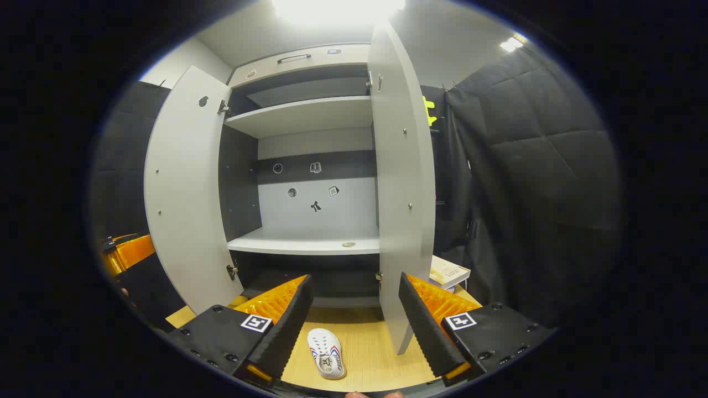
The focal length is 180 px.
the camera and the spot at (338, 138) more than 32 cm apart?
yes
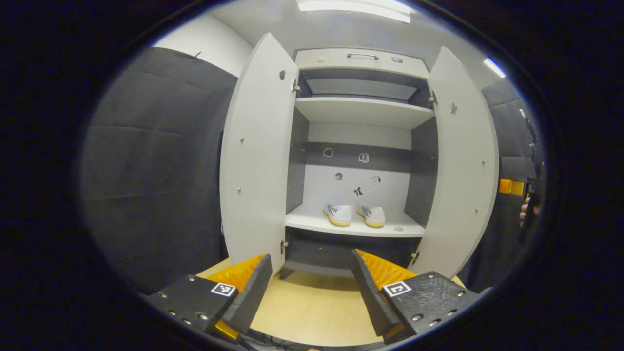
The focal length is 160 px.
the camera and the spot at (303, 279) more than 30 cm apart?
yes
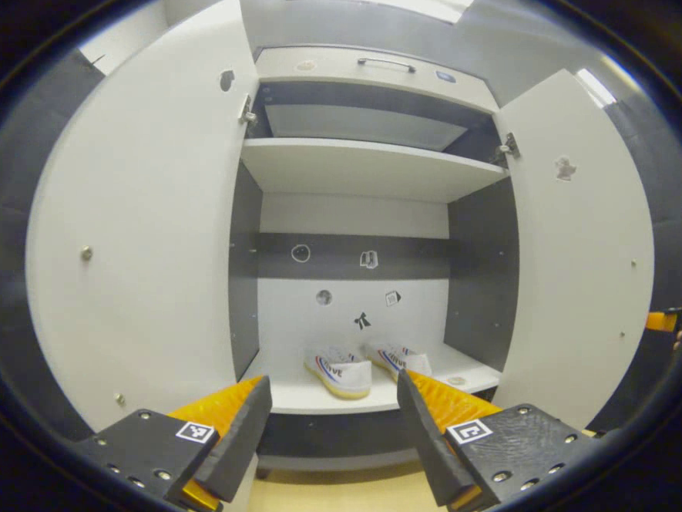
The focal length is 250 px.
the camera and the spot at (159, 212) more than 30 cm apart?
no
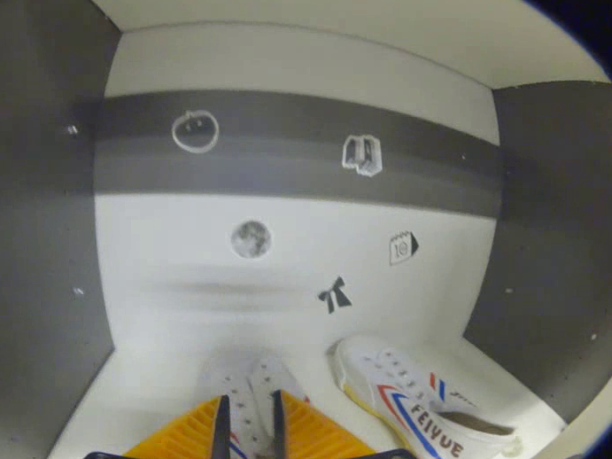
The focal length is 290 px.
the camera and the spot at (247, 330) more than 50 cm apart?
no
